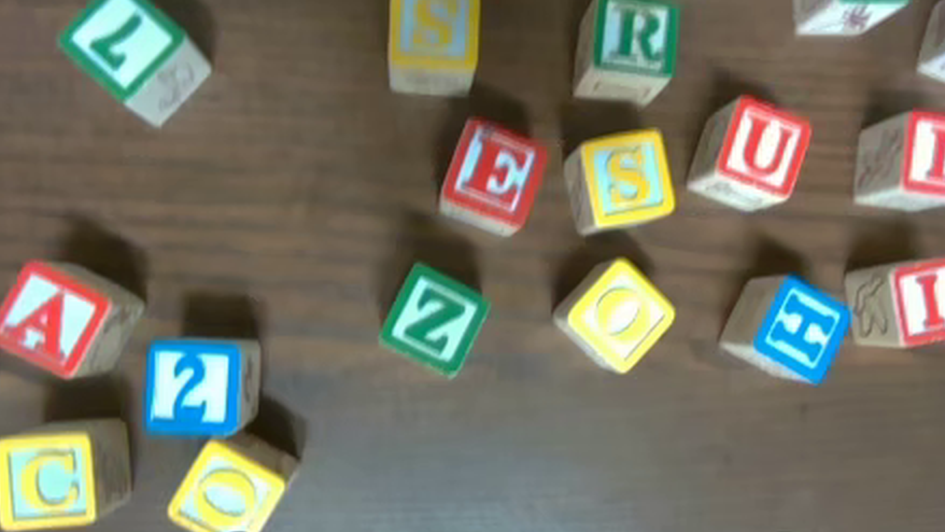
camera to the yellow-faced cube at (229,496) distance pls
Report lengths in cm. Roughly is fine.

23 cm

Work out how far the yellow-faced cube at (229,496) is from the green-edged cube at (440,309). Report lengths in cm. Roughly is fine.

9 cm

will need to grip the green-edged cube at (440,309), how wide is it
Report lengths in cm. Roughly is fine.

3 cm

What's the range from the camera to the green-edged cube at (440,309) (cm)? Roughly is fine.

24 cm

